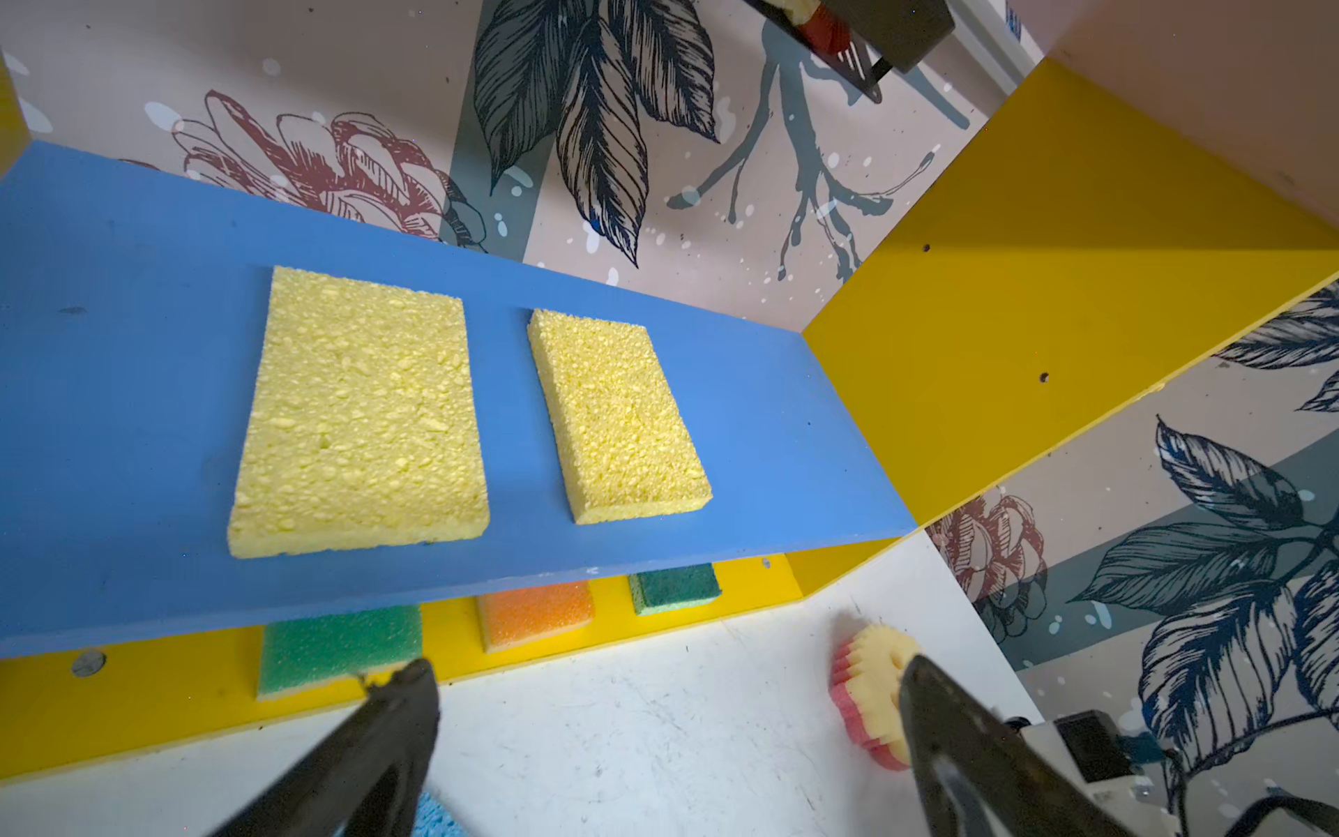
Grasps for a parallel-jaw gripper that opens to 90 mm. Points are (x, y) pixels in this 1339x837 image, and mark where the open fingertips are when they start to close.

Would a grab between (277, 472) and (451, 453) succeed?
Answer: No

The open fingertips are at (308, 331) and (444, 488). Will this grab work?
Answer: No

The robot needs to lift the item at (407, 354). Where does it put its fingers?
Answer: [[230, 400], [485, 412]]

